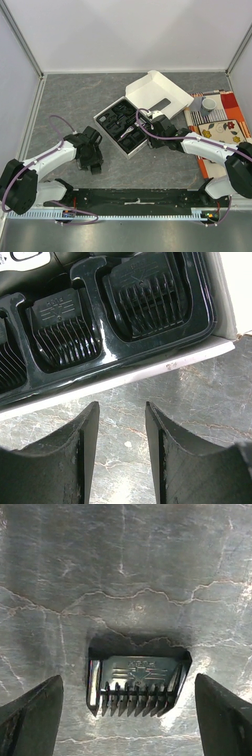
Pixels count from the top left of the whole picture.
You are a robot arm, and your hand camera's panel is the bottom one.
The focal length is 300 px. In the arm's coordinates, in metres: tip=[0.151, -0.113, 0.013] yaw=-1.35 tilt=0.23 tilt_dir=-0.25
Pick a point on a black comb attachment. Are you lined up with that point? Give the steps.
Black comb attachment: at (136, 684)
Spot straight below the gripper: (128, 683)
Gap right in the image ≈ 0.004 m
Gap up in the image ≈ -0.001 m
Image right, in the arm's axes = (cos(yaw), sin(yaw)) = (cos(-1.35), sin(-1.35)) = (0.219, -0.976)
Image up, in the arm's axes = (-sin(yaw), cos(yaw)) = (0.976, 0.219)
Move = gap right * image right + gap up * image up = 0.004 * (0.219, -0.976) + (-0.001) * (0.976, 0.219) = (0.000, -0.004) m
New position = tip + move = (0.151, -0.113) + (0.000, -0.004) = (0.151, -0.117) m
Length of the move = sqrt(0.000^2 + (-0.004)^2) = 0.004 m
Lined up (within 0.02 m)? 0.004 < 0.02, so yes
